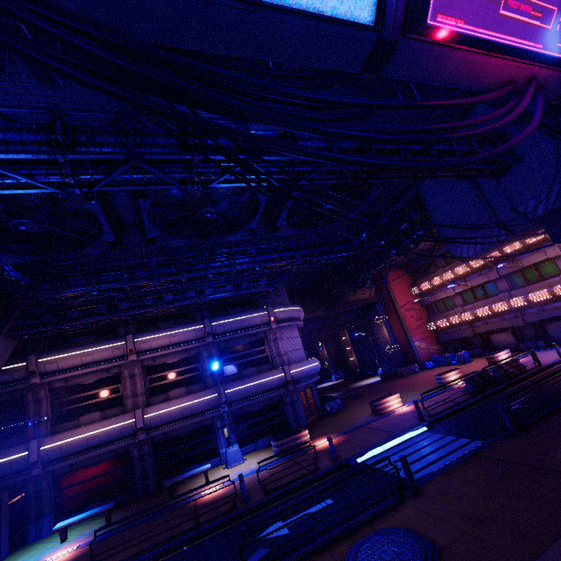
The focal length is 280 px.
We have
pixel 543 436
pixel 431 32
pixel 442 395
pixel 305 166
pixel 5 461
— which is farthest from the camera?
pixel 442 395

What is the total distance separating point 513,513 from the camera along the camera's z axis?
22.1 feet

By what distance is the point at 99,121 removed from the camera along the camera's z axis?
8102mm

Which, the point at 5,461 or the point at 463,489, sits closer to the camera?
the point at 463,489

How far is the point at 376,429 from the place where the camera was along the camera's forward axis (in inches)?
626

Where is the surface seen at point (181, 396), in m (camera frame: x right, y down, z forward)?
(-6.61, 7.71, 18.62)

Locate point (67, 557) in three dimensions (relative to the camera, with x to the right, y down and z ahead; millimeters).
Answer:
(-8579, 11196, 11320)

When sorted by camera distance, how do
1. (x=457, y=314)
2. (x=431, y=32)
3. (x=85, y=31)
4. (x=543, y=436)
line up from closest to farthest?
(x=85, y=31) < (x=431, y=32) < (x=543, y=436) < (x=457, y=314)

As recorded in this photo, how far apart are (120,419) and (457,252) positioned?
70.6 ft

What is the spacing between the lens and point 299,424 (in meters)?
20.1

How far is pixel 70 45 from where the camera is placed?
2.31 metres

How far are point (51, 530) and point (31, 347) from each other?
386 inches

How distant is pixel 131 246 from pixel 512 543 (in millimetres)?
17124

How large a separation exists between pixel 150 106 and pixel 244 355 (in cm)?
2013

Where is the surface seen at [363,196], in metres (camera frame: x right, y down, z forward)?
(4.43, -4.47, 14.99)

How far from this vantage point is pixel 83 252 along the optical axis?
1187 centimetres

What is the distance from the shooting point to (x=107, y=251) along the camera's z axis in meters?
12.1

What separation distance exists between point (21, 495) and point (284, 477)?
1470 cm

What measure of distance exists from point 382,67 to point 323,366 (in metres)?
52.8

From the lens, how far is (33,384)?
1598 cm

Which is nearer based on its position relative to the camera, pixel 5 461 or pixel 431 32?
pixel 431 32

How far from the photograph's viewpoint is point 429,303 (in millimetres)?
34688

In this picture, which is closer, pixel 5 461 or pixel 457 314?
pixel 5 461
